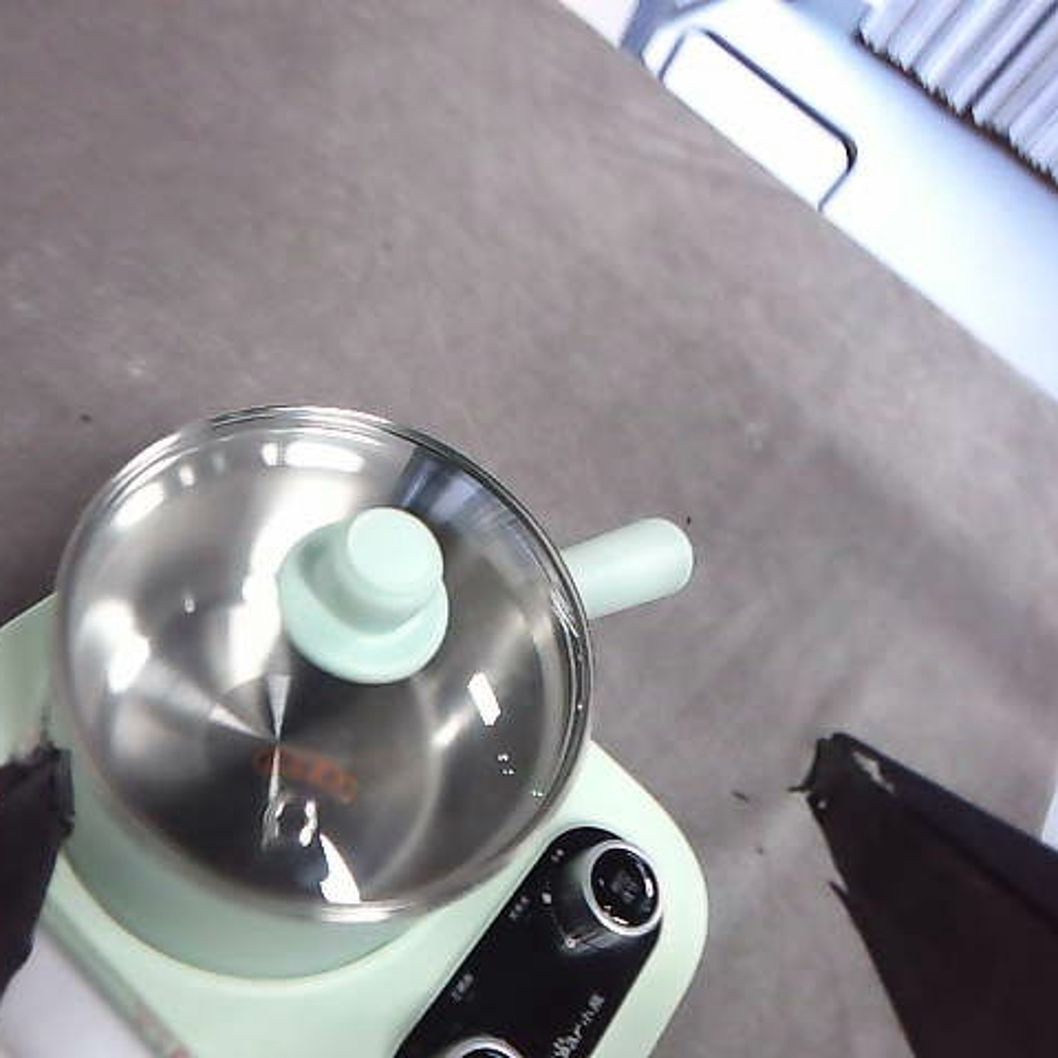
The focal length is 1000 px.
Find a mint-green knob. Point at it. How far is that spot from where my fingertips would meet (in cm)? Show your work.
Where the fingertips would meet: at (452, 770), depth ~ 12.3 cm
Mint-green knob: at (364, 594), depth ~ 25.7 cm
Forward = object depth - fingertip depth = 25.7 - 12.3 = 13.4 cm
Right of the fingertips ~ -2.1 cm
Down from the fingertips ~ -1.3 cm
Straight-line distance = sqrt(forward**2 + right**2 + down**2) = sqrt(13.4**2 + (-2.1)**2 + (-1.3)**2) = 13.6 cm
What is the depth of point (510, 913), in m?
0.35
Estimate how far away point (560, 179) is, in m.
0.71
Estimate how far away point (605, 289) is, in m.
0.66
